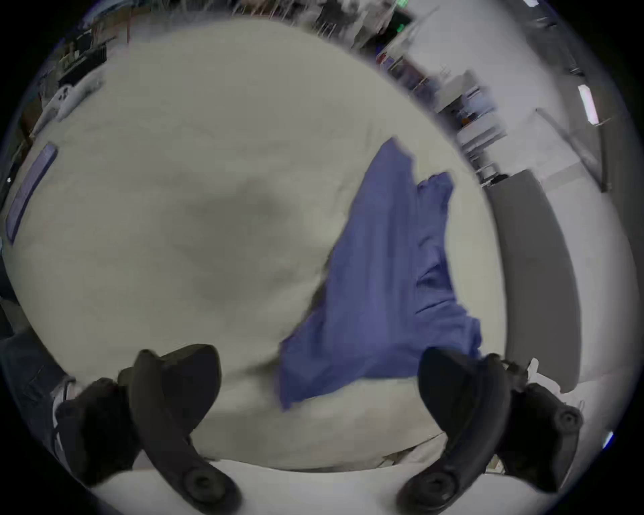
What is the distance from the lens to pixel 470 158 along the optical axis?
441.8 centimetres

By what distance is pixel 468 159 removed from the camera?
13.352 feet
